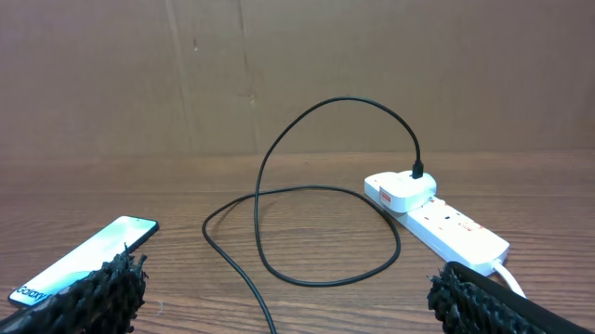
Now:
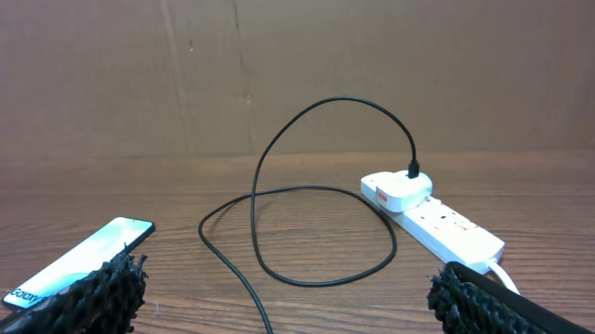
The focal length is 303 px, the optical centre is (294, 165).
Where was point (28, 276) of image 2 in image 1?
[34, 274]
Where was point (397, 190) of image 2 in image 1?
[401, 190]
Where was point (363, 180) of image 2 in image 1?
[366, 180]
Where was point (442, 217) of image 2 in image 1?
[447, 218]
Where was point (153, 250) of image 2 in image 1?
[157, 248]
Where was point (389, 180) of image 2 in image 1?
[392, 180]
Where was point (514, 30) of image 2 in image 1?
[520, 29]
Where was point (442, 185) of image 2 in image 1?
[447, 185]
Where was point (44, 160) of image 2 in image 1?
[49, 159]
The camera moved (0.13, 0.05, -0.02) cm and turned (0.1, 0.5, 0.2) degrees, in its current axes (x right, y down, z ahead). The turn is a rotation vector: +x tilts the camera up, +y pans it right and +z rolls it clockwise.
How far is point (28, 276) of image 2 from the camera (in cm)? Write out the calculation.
Same point in image 1: (34, 274)
Lens distortion: small
With the camera's turn undone = (34, 274) rotated by (-0.1, -0.5, -0.2) degrees = (30, 276)
Shift in x = 30 − 28 = 2 px, too small to triangulate
Estimated depth ≈ 36.1 cm
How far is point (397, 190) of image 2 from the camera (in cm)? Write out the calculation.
Same point in image 1: (401, 190)
Lens distortion: small
With the camera's turn undone = (401, 190) rotated by (-0.1, -0.5, -0.2) degrees = (398, 190)
Shift in x = 398 − 397 = 1 px, too small to triangulate
Estimated depth ≈ 38.0 cm
